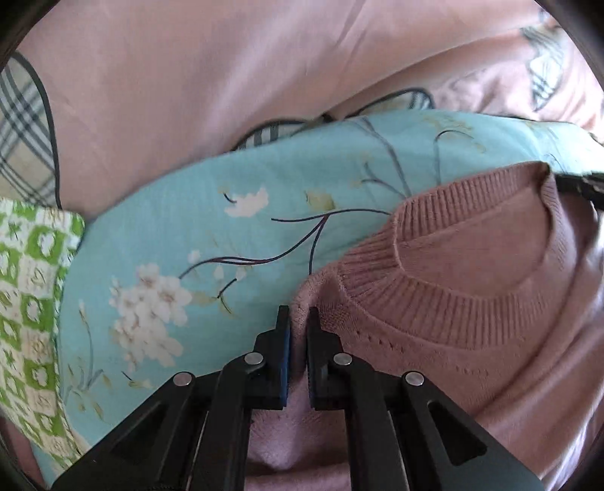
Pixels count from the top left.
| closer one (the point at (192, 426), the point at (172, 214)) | the point at (192, 426) |
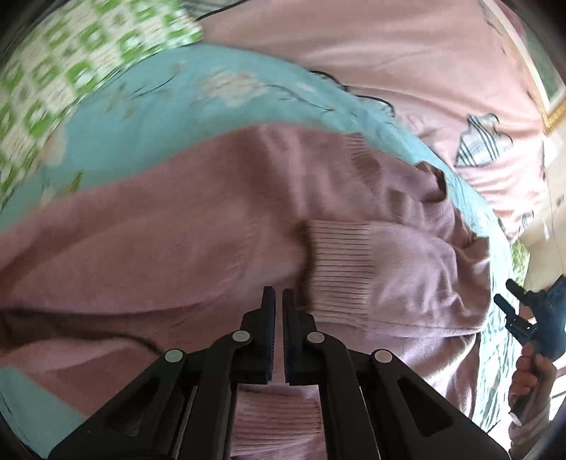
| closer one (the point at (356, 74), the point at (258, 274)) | the point at (258, 274) |
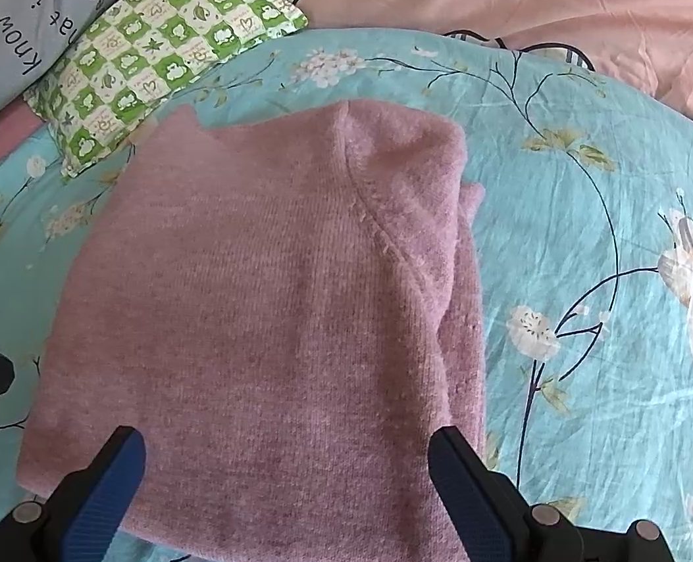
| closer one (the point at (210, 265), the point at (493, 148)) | the point at (210, 265) |
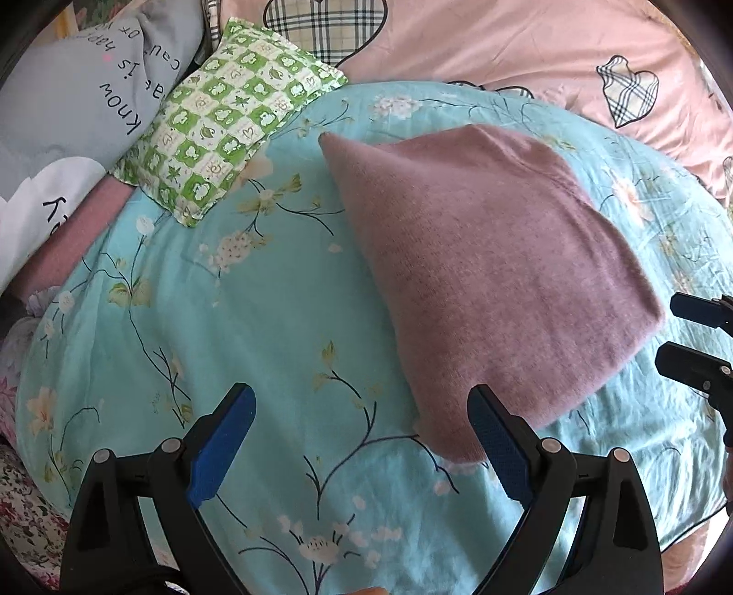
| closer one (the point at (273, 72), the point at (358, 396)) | the point at (358, 396) |
